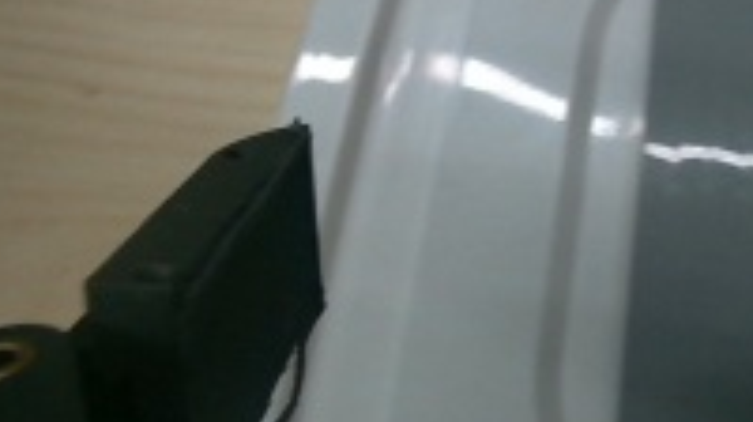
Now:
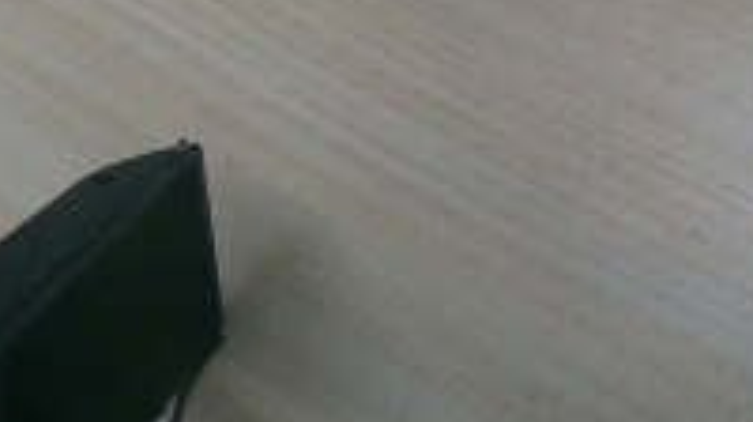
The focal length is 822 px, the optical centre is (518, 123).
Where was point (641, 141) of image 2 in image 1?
out of view
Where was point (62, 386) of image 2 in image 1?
on the gripper
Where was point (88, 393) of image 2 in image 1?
on the gripper
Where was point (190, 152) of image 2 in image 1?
on the gripper
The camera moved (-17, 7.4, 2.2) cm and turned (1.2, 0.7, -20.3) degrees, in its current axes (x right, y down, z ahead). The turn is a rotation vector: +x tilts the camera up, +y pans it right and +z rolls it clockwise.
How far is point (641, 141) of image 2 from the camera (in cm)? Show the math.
Same point in image 1: out of view, so can't triangulate
Estimated depth: about 10.9 cm
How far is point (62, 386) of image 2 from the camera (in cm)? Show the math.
Same point in image 1: it moves with the camera, so can't triangulate
Estimated depth: about 5.8 cm
